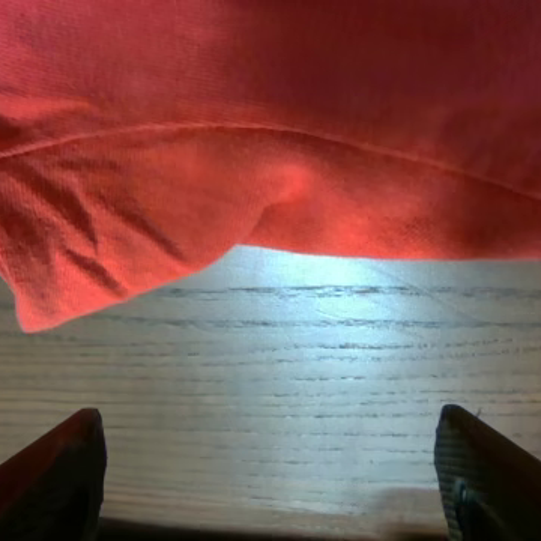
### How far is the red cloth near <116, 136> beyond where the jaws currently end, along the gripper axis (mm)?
The red cloth near <116, 136> is 37 mm ahead.

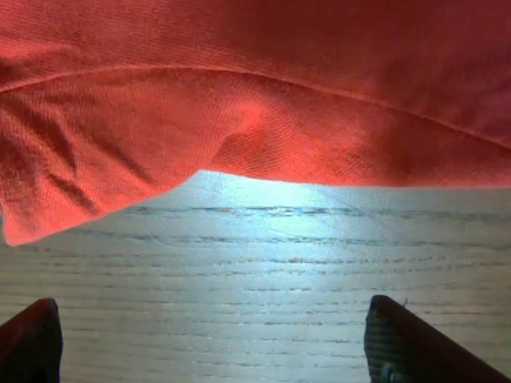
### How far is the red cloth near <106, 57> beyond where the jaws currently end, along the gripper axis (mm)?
The red cloth near <106, 57> is 39 mm ahead.

